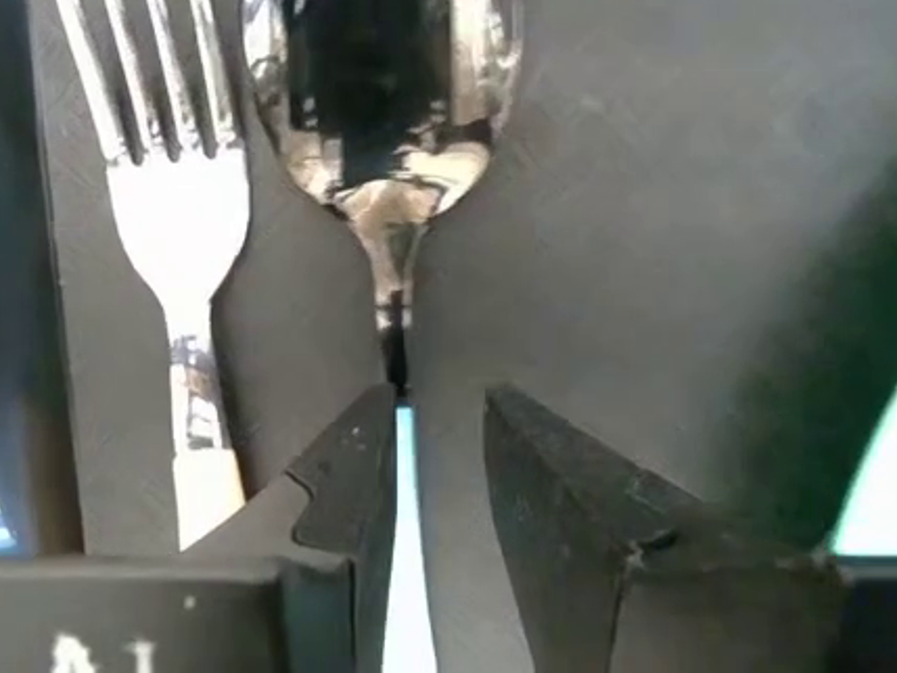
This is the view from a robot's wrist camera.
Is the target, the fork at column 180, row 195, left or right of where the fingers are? left
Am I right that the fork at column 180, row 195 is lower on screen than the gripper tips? no
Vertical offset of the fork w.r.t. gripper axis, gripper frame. 3.2cm up
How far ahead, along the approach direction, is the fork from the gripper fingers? 2.2cm
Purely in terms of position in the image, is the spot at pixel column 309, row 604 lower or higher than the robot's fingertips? lower
